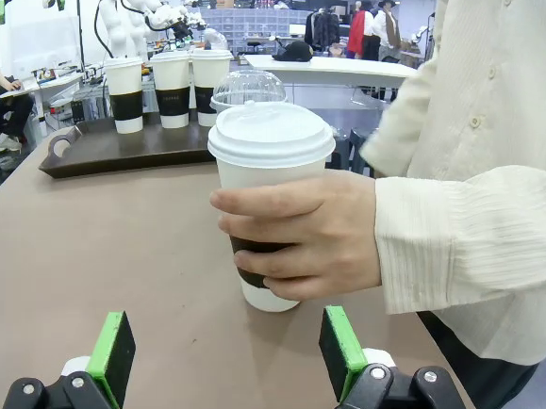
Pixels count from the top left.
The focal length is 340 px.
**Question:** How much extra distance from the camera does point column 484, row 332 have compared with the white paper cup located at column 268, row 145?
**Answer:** 6.9 centimeters

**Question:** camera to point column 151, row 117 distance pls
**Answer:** 77.3 centimeters

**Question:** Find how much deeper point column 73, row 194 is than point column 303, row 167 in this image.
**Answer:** 26.9 centimeters

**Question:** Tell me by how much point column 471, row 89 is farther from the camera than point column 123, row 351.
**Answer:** 19.0 centimeters

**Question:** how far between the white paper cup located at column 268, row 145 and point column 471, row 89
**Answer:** 23.6 centimeters

